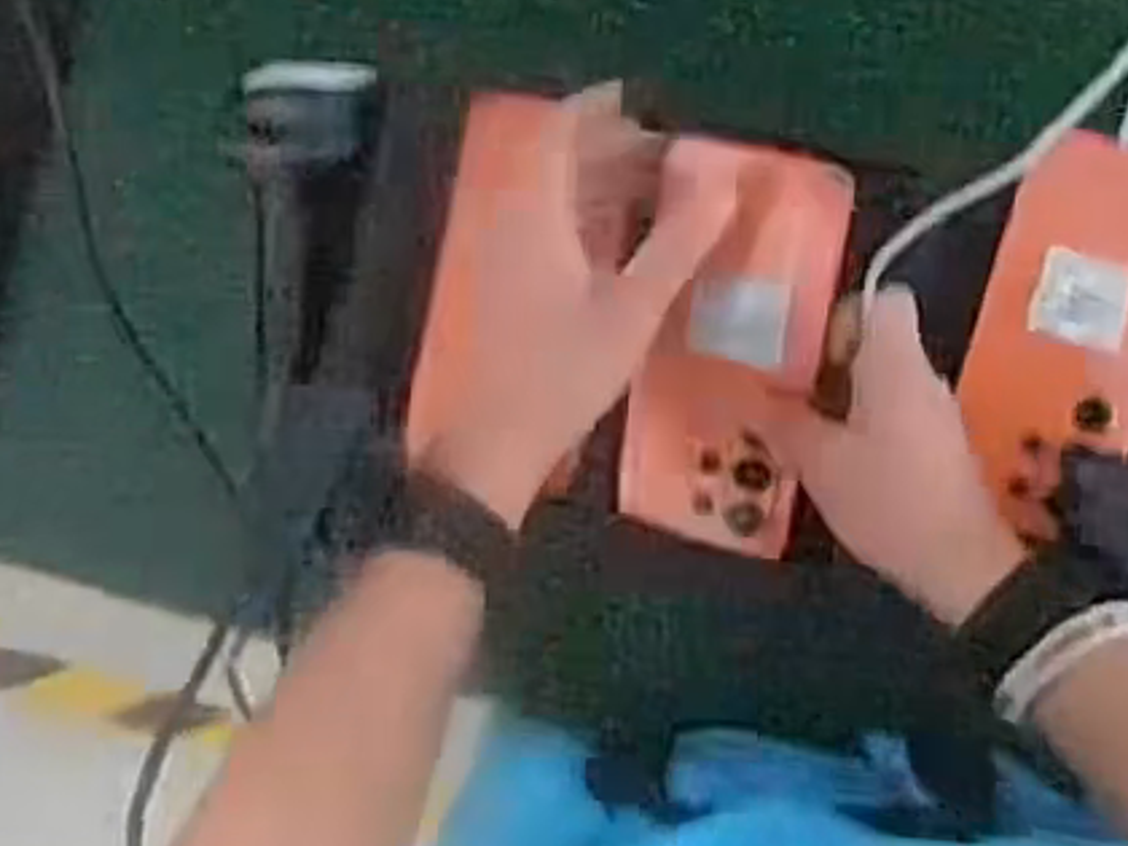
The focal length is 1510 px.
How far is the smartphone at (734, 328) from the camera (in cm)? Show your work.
Edges: (773, 149), (695, 542)
Physical size across the line of sight ≈ 16.3 cm
Size in the image = √((773 − 695)² + (542 − 149)²) = 401 px
Distance from the camera = focal length × physical size ÷ size in the image = 1510 × 16.3 ÷ 401 = 61.4 cm
